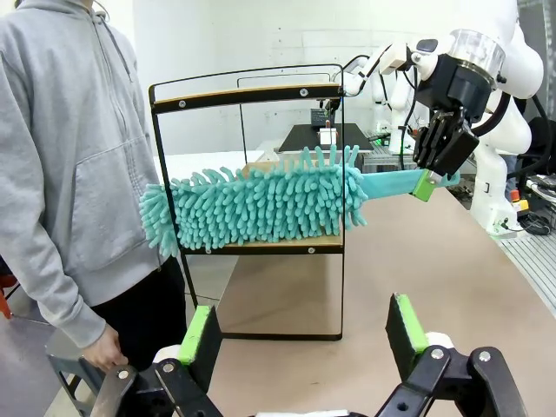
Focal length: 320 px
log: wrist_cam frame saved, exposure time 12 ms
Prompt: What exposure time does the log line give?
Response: 12 ms

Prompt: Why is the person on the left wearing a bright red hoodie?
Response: The hoodie is grey, not red.

Prompt: Need depth of the shelf at pixel <252, 91> from the camera. (in m)
Response: 0.301 metres

Prompt: How far does the point at <409, 91> lie from the point of view of this shot (m)?
Response: 1.782 metres

Prompt: Tell me the distance from the viewpoint to the point at <391, 25>. (in m)
Response: 2.987 metres

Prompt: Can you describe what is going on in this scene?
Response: A robot arm with a dark gripper is holding the handle of a fluffy duster at a small shelf unit with a black frame. A person in a hooded sweatshirt stands to the left, next to the shelf. Another pair of gripper fingers is visible at the bottom of the view, above a tan surface.

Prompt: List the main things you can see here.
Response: A person, a black-framed shelf unit, a teal duster, a white robot arm, a tan work surface and gripper fingers with green tips.

